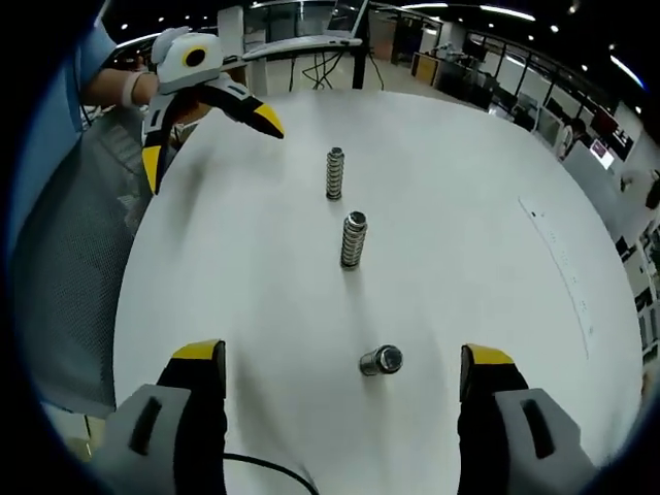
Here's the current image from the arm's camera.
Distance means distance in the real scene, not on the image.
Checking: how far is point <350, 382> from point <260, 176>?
Around 23.9 cm
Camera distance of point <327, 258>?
Around 18.9 cm
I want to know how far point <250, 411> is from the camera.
Around 11.6 cm
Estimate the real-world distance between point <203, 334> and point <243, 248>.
Around 8.7 cm
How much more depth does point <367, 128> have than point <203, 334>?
Around 18.7 cm
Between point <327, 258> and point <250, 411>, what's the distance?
Around 14.2 cm
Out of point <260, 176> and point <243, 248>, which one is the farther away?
Point <260, 176>
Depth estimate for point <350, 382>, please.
Around 13.5 cm
